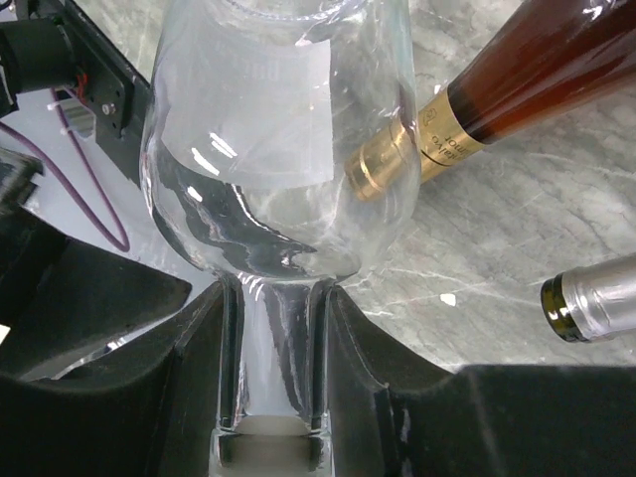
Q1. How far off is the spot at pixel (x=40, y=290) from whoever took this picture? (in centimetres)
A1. approx. 19.1 centimetres

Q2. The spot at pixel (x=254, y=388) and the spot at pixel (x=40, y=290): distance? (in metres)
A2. approx. 0.136 metres

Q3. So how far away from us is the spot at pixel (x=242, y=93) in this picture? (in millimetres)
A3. approx. 104 millimetres

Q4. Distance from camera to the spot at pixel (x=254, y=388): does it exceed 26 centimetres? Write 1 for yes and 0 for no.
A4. 0

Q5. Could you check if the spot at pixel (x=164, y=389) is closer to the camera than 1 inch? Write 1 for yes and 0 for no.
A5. 0

